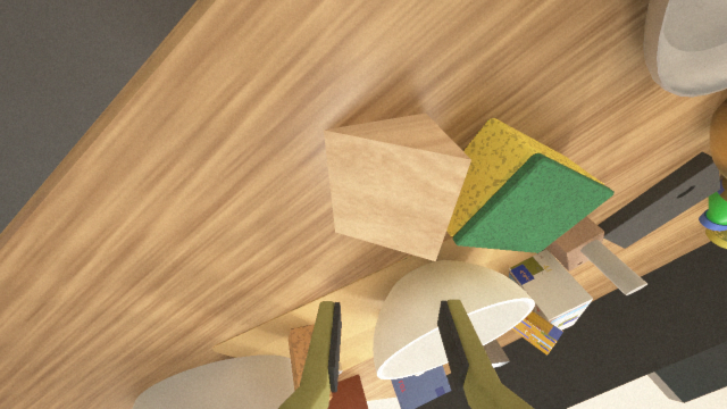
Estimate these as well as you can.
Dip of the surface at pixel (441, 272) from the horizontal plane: 51°
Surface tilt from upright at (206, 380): 9°
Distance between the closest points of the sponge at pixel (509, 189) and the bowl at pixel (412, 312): 3.0 centimeters
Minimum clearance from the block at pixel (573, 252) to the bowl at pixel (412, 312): 7.3 centimeters
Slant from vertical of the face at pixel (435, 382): 0°
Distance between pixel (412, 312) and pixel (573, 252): 19.5 centimeters
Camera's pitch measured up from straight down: 49°
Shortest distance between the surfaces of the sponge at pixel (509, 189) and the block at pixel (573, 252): 9.8 centimeters
